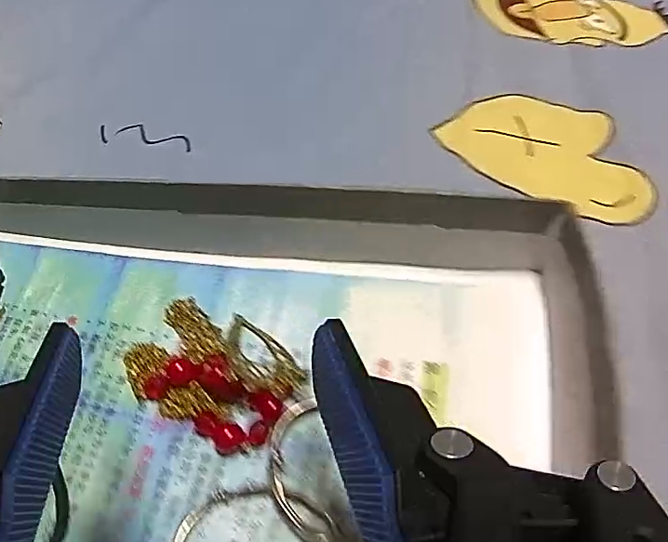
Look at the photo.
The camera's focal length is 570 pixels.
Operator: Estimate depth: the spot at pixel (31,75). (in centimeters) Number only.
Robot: 29.8
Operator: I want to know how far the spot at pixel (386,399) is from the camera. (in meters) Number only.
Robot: 0.103
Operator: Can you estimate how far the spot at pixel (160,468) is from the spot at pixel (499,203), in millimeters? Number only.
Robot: 131
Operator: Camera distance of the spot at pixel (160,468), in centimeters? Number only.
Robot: 16.2
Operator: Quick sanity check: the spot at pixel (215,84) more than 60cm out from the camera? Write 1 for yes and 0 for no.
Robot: 0
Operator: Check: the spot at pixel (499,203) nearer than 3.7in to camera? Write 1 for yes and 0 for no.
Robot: 0
